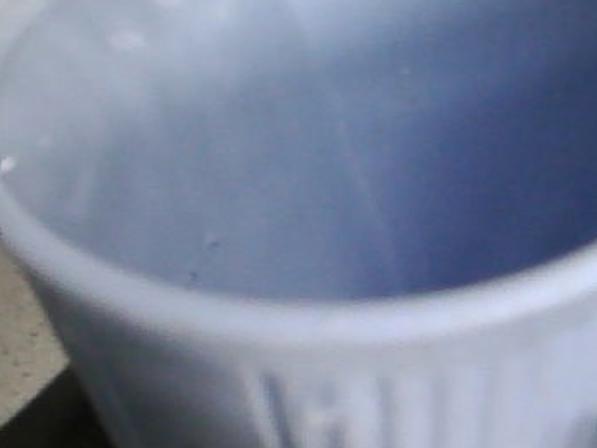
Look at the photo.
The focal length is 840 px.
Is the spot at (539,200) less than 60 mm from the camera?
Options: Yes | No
No

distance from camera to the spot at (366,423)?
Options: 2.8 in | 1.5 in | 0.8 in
2.8 in

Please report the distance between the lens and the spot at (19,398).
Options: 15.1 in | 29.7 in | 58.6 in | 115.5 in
15.1 in

